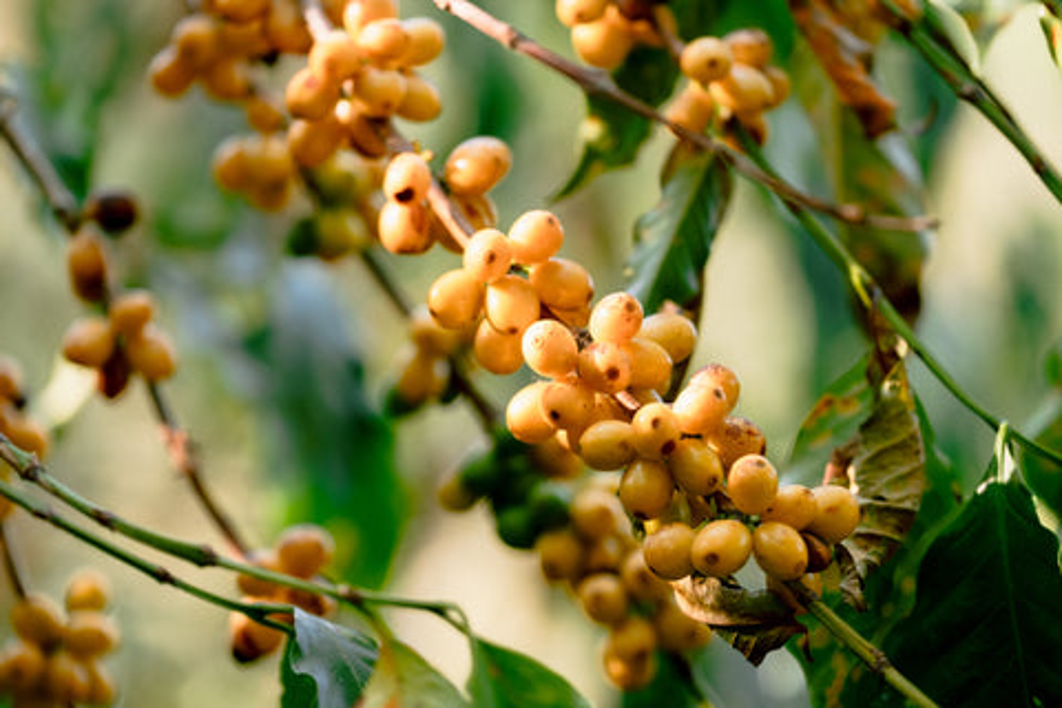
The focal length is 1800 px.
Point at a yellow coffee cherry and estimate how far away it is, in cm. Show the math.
Location: (476, 167)
Endpoints: (448, 184), (507, 147)
Span in the image = √((507 - 448)² + (184 - 147)²) = 70 px
Real span ≈ 1.3 cm
Distance = focal length × real span / span in the image = 1800 × 1.3 / 70 = 33.4 cm
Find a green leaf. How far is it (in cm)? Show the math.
Location: (328, 428)
Endpoints: (286, 266), (372, 585)
Span in the image = √((372 - 286)² + (585 - 266)²) = 330 px
Real span ≈ 9.6 cm
Distance = focal length × real span / span in the image = 1800 × 9.6 / 330 = 52.4 cm
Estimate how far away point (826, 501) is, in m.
0.303
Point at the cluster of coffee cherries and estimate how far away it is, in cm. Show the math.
Location: (120, 310)
Endpoints: (91, 198), (125, 388)
Span in the image = √((125 - 91)² + (388 - 198)²) = 193 px
Real span ≈ 4.5 cm
Distance = focal length × real span / span in the image = 1800 × 4.5 / 193 = 42.0 cm
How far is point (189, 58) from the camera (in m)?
0.415
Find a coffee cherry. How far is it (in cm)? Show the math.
Location: (87, 266)
Endpoints: (82, 228), (91, 302)
Span in the image = √((91 - 82)² + (302 - 228)²) = 75 px
Real span ≈ 1.7 cm
Distance = focal length × real span / span in the image = 1800 × 1.7 / 75 = 40.8 cm
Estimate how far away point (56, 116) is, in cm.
50.3
